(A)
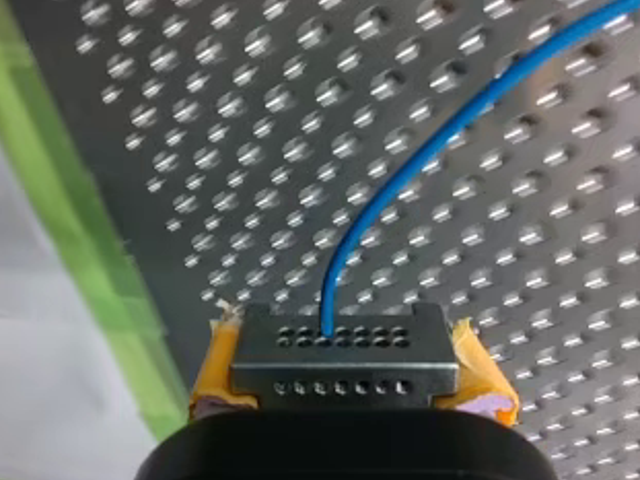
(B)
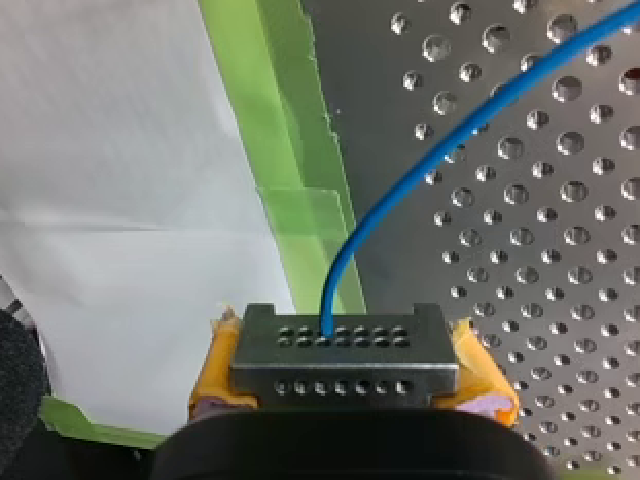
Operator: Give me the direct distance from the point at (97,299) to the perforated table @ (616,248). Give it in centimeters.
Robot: roughly 31.3 cm
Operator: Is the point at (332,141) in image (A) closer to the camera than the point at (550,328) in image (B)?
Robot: yep
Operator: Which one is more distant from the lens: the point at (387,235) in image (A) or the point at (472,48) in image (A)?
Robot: the point at (387,235) in image (A)
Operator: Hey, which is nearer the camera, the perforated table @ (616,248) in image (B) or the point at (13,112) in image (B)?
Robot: the perforated table @ (616,248) in image (B)
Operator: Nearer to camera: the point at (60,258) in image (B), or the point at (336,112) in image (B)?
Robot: the point at (336,112) in image (B)
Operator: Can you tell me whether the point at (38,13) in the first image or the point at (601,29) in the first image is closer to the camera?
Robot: the point at (601,29) in the first image
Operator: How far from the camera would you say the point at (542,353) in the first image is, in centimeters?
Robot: roughly 24.6 cm
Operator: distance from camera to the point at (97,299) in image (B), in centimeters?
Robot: roughly 40.8 cm
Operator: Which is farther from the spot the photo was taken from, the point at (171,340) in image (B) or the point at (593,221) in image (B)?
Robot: the point at (171,340) in image (B)
